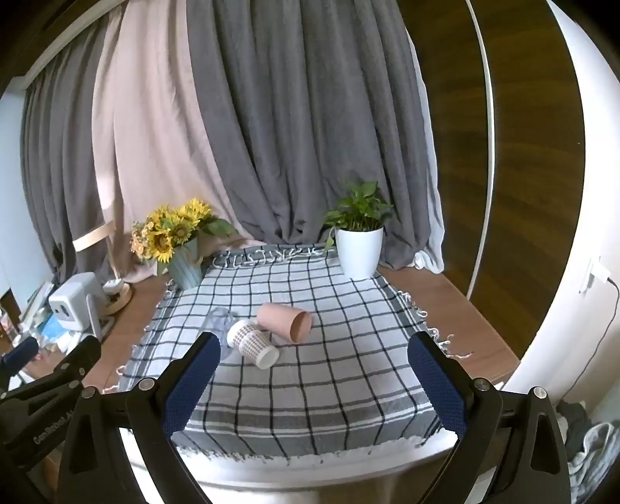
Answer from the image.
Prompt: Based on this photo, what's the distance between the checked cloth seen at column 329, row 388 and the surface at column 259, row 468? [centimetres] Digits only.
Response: 30.2

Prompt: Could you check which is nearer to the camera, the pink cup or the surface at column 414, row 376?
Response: surface at column 414, row 376

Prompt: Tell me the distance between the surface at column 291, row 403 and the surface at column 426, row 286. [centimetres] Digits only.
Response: 49.7

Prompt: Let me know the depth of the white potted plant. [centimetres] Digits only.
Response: 64.1

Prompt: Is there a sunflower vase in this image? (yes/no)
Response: Yes

